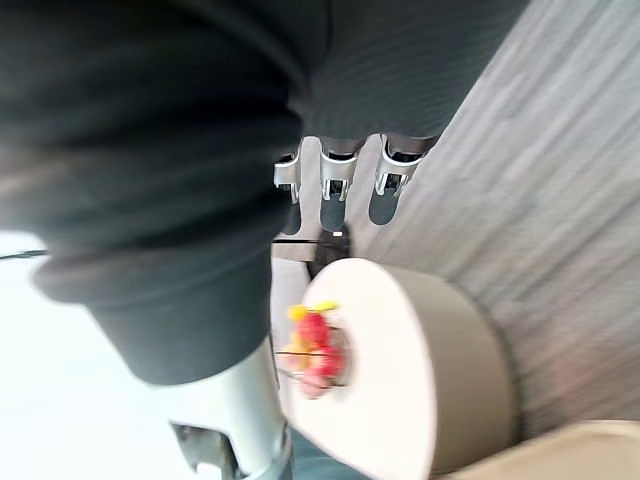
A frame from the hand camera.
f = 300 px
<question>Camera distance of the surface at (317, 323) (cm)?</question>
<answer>Roughly 74.3 centimeters.</answer>
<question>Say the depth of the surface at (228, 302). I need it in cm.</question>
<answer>Roughly 6.9 centimeters.</answer>
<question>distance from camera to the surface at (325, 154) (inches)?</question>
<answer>Roughly 5.4 inches.</answer>
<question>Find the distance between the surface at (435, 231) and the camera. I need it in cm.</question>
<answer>Roughly 81.0 centimeters.</answer>
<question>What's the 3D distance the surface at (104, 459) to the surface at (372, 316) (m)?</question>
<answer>Roughly 0.750 meters.</answer>
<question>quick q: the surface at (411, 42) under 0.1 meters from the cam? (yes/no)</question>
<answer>Yes.</answer>
